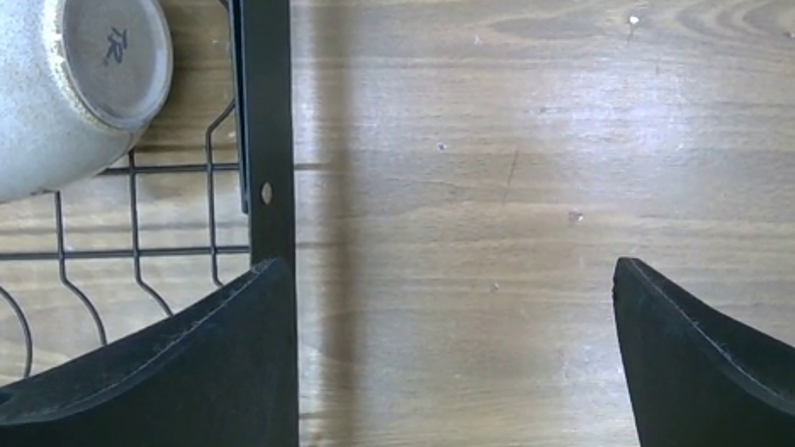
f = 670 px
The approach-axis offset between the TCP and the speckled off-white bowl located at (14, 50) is 8cm.
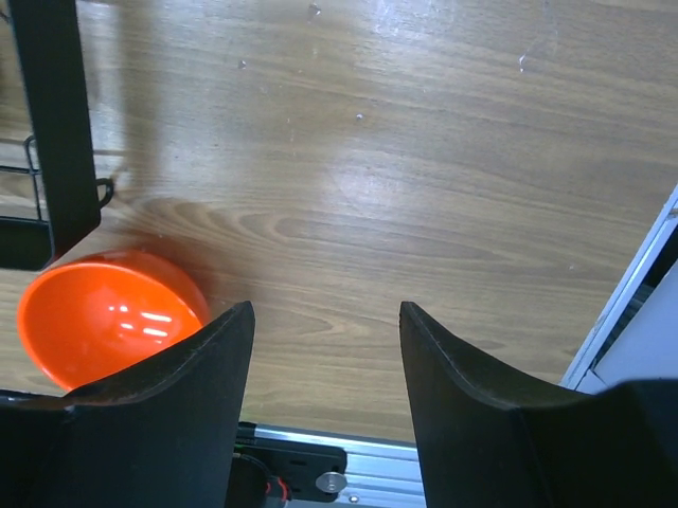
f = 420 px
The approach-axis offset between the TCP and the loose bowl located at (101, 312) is 7cm.
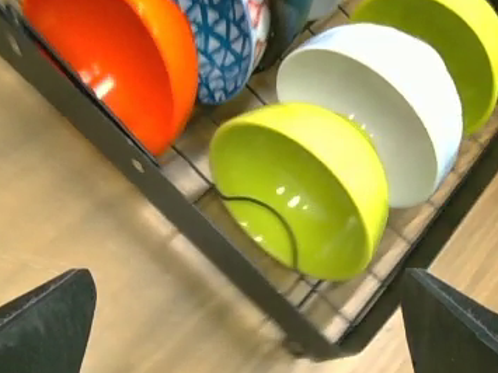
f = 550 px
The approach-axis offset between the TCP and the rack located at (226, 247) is 9cm.
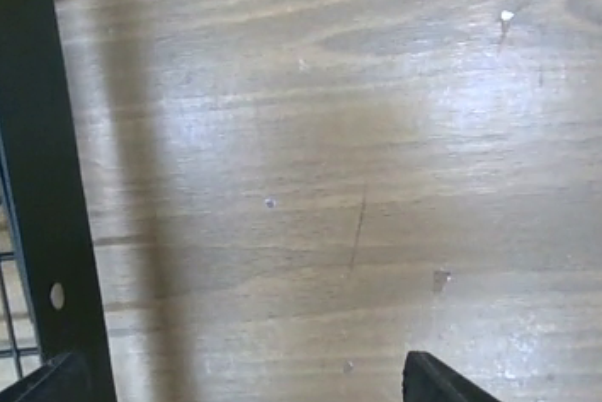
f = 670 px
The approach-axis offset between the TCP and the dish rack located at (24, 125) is 7cm.
